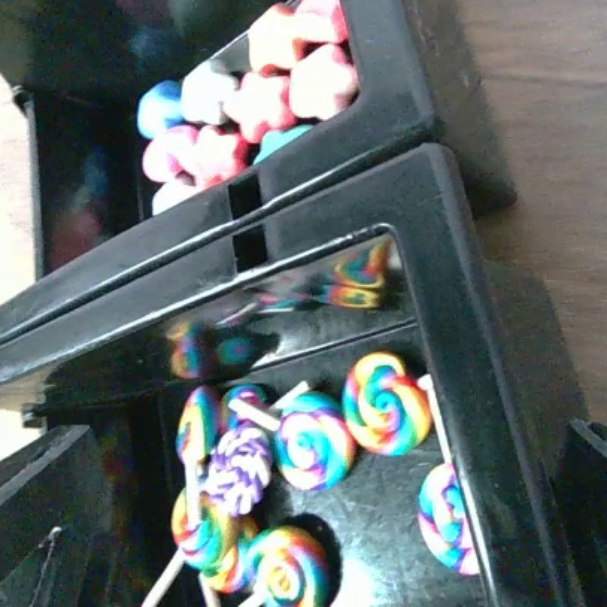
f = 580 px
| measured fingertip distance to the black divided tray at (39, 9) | 17.2 cm |
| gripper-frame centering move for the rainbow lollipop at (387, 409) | 1.4 cm right; 2.3 cm down |
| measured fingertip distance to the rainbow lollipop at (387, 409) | 4.7 cm |
